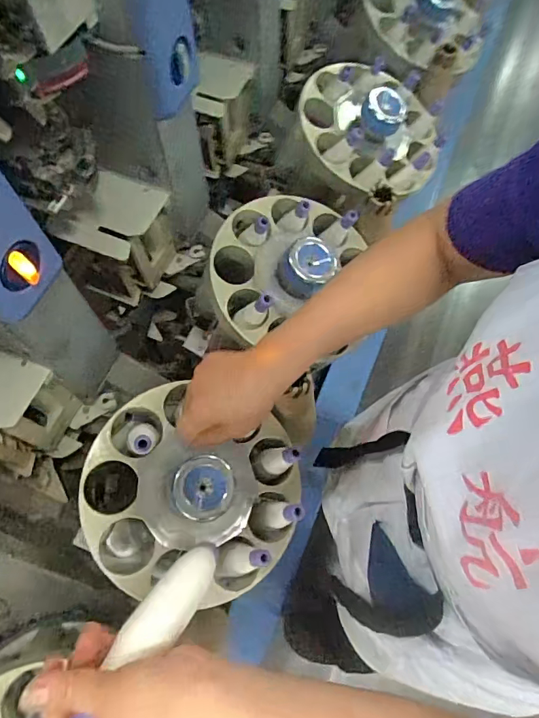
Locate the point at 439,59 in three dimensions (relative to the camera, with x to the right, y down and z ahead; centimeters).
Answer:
(30.4, -53.5, 82.7)

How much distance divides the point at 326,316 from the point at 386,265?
0.07m

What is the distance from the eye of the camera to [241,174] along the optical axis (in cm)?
97.0

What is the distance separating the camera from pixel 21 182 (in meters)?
0.59

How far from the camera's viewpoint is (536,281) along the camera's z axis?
0.28 m

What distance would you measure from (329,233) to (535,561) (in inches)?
21.27

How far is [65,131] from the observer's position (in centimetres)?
55.4

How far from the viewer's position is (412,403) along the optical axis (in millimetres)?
483

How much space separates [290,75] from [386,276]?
0.94 metres

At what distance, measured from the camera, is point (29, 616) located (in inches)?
25.36

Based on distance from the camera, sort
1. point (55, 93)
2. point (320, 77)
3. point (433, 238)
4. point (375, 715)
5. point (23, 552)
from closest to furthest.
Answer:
point (375, 715), point (433, 238), point (55, 93), point (23, 552), point (320, 77)

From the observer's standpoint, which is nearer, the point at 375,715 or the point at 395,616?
the point at 375,715

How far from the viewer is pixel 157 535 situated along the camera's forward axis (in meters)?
0.51

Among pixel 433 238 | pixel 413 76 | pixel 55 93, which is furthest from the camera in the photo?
pixel 413 76

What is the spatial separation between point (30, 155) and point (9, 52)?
0.12 metres

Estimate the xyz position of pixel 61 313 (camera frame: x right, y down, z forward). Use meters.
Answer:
(-0.293, -0.064, 0.653)

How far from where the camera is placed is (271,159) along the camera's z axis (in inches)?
40.05

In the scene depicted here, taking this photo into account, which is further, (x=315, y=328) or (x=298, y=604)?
(x=298, y=604)

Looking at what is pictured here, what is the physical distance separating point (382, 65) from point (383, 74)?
0.054 ft

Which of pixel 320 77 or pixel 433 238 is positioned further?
pixel 320 77

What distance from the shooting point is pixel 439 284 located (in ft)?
1.38

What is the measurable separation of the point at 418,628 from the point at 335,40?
1.33 metres

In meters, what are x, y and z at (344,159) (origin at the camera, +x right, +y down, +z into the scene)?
(0.120, -0.321, 0.746)
